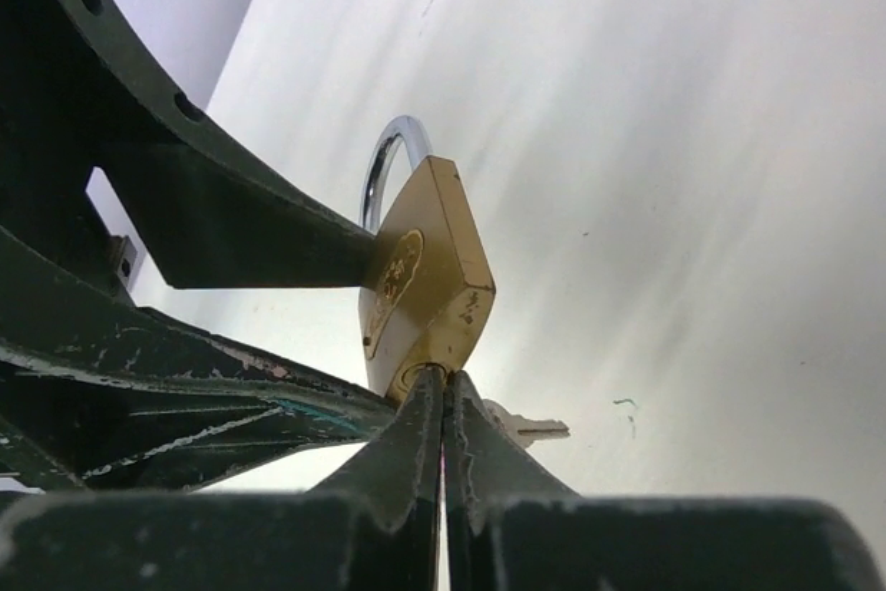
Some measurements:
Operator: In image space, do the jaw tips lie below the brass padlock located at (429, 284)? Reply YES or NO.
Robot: YES
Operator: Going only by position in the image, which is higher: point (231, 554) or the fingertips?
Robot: the fingertips
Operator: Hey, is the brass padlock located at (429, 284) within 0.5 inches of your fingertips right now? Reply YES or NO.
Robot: NO
